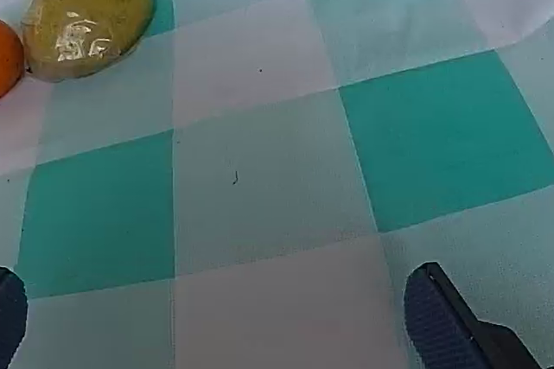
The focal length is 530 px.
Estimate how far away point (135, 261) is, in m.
0.152
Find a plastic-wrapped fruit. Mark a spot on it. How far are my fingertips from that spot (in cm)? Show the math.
Where the fingertips would meet: pixel (223, 279), depth ~ 12.9 cm
Plastic-wrapped fruit: pixel (87, 17), depth ~ 21.1 cm
Forward = object depth - fingertip depth = 21.1 - 12.9 = 8.2 cm
Right of the fingertips ~ -5.5 cm
Down from the fingertips ~ -8.4 cm
Straight-line distance = sqrt(forward**2 + right**2 + down**2) = sqrt(8.2**2 + (-5.5)**2 + (-8.4)**2) = 13.0 cm
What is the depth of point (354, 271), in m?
0.130
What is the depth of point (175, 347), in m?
0.131
